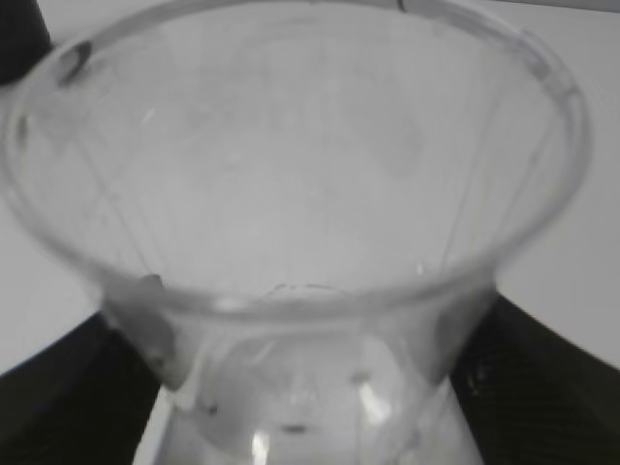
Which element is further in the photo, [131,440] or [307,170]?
[307,170]

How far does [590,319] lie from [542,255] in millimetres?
25

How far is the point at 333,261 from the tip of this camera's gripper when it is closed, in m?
0.039

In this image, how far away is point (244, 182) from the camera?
183 millimetres

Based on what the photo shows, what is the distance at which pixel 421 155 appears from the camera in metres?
0.191

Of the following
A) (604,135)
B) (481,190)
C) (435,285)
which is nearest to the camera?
(435,285)

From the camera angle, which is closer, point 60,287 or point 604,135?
point 60,287

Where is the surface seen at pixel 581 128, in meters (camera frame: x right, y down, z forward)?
(0.114, -0.037, 0.203)

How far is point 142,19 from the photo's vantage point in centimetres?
27.5

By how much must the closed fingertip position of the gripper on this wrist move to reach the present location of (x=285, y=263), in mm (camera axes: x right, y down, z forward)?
(-8, -9, 37)

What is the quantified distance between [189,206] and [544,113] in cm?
15.6

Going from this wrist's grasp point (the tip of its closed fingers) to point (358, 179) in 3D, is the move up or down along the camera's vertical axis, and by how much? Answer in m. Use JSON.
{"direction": "up", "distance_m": 0.039}

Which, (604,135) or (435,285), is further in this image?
(604,135)

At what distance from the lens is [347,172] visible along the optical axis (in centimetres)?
18.6

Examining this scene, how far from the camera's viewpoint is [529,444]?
0.080 meters

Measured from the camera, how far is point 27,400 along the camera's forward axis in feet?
0.229

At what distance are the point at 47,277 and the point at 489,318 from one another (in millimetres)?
133

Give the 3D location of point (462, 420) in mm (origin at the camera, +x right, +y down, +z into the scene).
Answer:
(38, 52, 120)

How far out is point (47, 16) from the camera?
29.1 centimetres

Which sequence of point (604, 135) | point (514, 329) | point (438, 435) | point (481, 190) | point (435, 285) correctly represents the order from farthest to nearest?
point (604, 135)
point (481, 190)
point (435, 285)
point (438, 435)
point (514, 329)

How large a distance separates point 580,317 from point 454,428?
5.3cm

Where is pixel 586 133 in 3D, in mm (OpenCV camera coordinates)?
(115, -34, 200)

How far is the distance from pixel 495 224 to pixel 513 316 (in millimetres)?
76

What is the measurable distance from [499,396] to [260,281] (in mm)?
82

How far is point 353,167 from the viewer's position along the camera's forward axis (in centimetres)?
18.8

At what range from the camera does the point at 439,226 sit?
0.166 meters

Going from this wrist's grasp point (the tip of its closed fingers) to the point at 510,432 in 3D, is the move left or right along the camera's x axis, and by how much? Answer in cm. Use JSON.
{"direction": "right", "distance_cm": 3.7}
